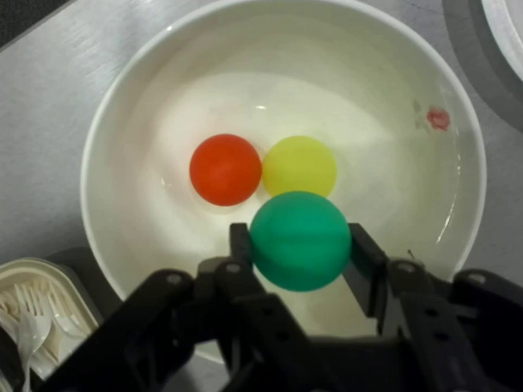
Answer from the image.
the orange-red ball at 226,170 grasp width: 3.9 centimetres
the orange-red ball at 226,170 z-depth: 21.0 centimetres
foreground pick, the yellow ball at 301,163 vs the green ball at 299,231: the green ball
